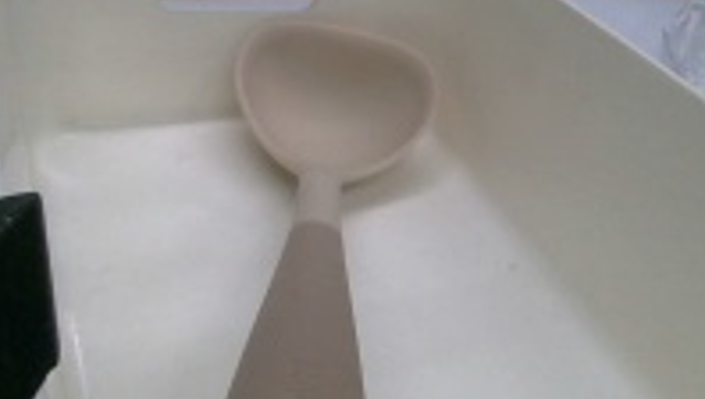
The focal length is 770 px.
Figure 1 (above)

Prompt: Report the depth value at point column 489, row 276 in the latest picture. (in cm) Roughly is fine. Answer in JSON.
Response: {"result_cm": 30}

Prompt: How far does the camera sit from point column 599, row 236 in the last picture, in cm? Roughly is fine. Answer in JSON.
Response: {"result_cm": 28}

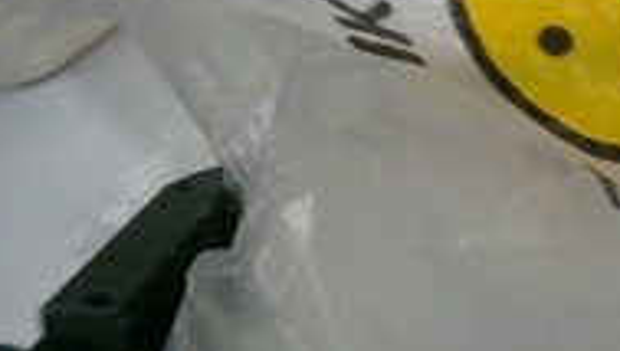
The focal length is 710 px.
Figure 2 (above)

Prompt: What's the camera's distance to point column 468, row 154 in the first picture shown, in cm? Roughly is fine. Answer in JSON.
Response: {"result_cm": 34}

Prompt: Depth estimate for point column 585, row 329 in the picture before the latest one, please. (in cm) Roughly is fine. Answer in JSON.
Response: {"result_cm": 28}

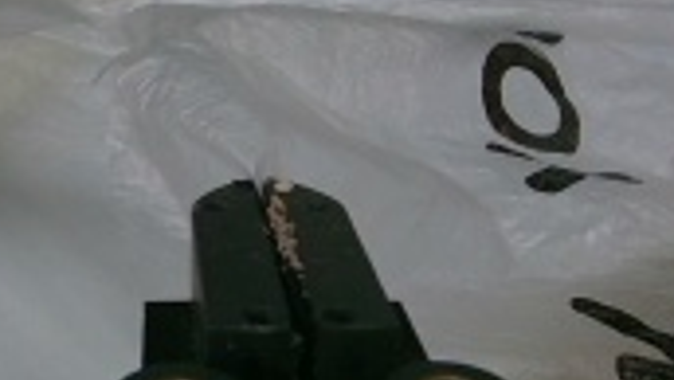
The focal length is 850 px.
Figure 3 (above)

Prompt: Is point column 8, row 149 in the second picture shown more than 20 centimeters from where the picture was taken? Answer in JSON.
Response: {"result": true}

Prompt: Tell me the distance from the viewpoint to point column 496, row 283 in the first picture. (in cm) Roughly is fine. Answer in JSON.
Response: {"result_cm": 30}

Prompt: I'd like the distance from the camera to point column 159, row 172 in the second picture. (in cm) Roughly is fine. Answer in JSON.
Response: {"result_cm": 31}

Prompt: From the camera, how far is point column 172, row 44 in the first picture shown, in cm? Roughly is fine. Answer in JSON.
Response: {"result_cm": 32}

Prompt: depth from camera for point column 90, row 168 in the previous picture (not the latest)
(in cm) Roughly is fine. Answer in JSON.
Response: {"result_cm": 32}

